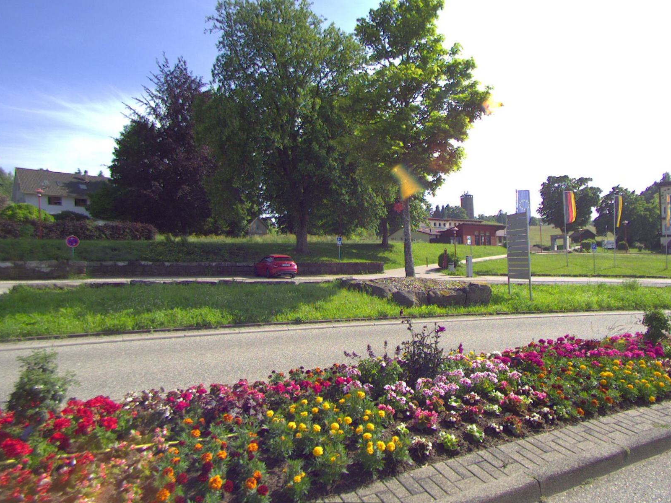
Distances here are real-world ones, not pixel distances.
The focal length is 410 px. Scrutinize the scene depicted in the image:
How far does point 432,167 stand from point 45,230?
3383cm

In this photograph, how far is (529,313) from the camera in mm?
11058

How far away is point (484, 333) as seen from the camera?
26.7 ft

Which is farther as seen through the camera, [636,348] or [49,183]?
[49,183]

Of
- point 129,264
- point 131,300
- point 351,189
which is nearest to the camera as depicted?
point 131,300

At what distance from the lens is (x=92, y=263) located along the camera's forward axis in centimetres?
2518

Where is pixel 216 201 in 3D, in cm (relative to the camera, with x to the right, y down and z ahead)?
(-906, -366, 3175)

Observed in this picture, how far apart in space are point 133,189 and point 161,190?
329 centimetres

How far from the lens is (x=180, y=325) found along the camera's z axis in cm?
826

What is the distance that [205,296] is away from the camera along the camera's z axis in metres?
10.0

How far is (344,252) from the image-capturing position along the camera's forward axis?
39.2m

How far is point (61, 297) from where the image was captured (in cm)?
902

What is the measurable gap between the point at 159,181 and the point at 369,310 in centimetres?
5075

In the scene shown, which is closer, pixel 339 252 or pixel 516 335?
pixel 516 335

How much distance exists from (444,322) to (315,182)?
24353 millimetres

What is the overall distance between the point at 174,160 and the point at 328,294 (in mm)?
47292

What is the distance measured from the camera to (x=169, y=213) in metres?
51.8

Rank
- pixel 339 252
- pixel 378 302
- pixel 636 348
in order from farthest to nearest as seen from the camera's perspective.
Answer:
1. pixel 339 252
2. pixel 378 302
3. pixel 636 348

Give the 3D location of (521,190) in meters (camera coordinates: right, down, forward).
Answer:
(17.89, -5.58, 39.27)

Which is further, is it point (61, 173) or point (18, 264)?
point (61, 173)

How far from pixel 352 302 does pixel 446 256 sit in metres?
26.2

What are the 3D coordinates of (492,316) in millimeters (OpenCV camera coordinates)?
(4112, 1619, 10628)

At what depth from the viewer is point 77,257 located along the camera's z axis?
24.6 metres
